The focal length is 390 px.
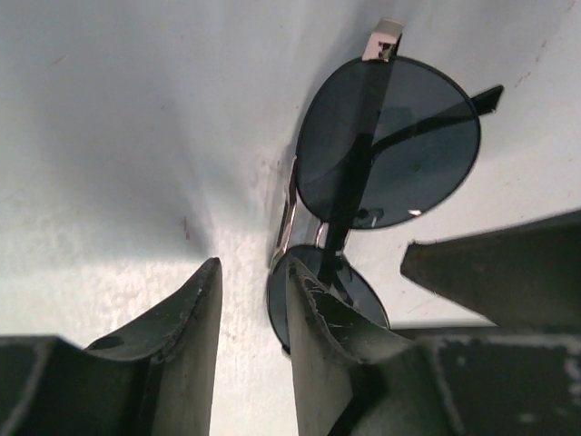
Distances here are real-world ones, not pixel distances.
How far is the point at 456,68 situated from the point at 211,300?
0.128 m

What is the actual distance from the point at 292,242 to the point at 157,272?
5.8cm

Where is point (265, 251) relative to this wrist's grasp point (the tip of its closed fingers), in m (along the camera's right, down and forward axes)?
(0.004, -0.004, 0.016)

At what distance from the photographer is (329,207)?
15.2 centimetres

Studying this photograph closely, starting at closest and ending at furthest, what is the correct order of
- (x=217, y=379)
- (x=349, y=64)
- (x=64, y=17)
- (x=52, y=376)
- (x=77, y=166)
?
1. (x=52, y=376)
2. (x=64, y=17)
3. (x=77, y=166)
4. (x=349, y=64)
5. (x=217, y=379)

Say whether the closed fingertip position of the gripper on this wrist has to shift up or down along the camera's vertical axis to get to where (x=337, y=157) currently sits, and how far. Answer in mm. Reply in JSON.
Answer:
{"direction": "up", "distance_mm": 40}

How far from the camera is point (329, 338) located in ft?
0.244

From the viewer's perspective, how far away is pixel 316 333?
7.8 cm

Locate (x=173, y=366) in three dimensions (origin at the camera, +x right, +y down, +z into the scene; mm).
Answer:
(-19, 24, 61)

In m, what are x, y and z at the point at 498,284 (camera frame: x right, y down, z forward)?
(0.075, 0.024, 0.148)

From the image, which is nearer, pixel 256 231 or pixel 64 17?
pixel 64 17

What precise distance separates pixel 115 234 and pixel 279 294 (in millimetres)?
80

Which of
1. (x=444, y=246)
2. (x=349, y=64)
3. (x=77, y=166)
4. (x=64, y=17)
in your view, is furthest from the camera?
(x=444, y=246)

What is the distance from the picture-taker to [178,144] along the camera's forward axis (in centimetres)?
12.1

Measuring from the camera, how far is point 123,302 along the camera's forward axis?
14.4cm

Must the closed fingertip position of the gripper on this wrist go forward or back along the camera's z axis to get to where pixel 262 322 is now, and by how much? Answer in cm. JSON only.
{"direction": "forward", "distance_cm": 4.2}

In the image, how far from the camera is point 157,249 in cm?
13.8

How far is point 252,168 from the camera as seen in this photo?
0.454 ft

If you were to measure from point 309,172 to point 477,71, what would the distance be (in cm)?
8.3

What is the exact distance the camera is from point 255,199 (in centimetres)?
14.7

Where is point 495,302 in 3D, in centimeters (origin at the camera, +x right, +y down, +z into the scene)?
(7.5, 3.1, 15.0)

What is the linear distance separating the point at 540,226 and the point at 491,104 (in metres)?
0.068

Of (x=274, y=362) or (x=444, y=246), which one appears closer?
(x=444, y=246)

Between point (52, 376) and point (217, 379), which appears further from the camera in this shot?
point (217, 379)

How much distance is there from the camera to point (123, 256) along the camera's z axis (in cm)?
13.3

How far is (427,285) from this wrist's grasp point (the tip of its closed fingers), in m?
0.070
